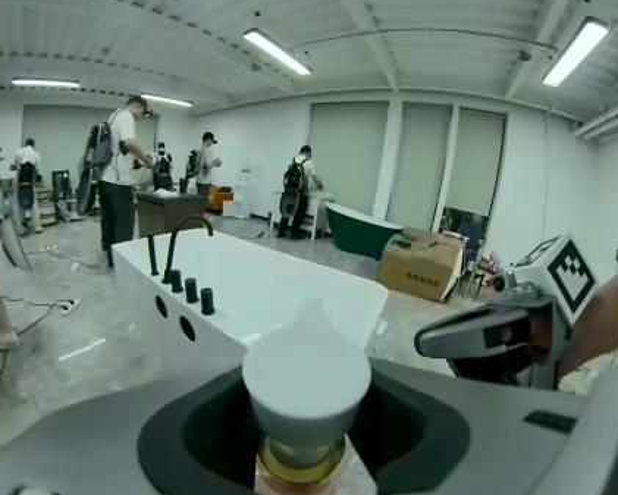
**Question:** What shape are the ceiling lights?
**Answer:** Long and rectangular

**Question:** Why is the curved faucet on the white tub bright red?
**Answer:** The curved faucet isn't red; it's black.

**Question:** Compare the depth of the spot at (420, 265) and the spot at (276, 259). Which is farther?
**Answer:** The spot at (420, 265)

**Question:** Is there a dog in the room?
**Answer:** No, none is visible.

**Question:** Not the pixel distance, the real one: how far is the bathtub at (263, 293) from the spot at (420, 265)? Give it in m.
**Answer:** 1.84 m

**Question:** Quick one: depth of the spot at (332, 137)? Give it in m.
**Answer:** 3.93 m

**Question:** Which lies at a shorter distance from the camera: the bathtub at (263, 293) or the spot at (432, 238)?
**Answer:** The bathtub at (263, 293)

